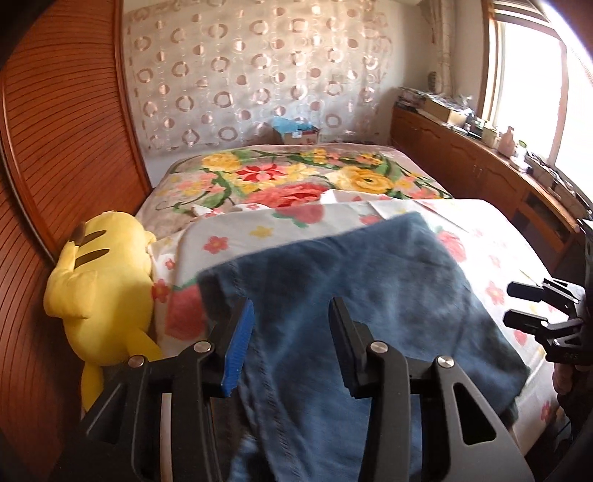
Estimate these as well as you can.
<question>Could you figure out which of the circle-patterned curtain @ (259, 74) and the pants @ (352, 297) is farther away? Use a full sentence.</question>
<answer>Checking the circle-patterned curtain @ (259, 74) against the pants @ (352, 297), the farther from the camera turns out to be the circle-patterned curtain.</answer>
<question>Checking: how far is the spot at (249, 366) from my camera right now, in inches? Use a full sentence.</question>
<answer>Relative to the camera, the spot at (249, 366) sits at a depth of 6.1 inches.</answer>
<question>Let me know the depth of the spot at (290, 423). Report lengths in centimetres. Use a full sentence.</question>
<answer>The distance from the camera to the spot at (290, 423) is 12.0 centimetres.</answer>
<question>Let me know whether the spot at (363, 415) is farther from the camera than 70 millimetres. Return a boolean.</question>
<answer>true</answer>
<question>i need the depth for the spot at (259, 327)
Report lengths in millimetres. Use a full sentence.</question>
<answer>The spot at (259, 327) appears at a camera distance of 170 millimetres.</answer>
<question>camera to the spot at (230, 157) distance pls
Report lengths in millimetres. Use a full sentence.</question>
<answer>From the viewpoint of this photo, the spot at (230, 157) is 1103 millimetres away.</answer>
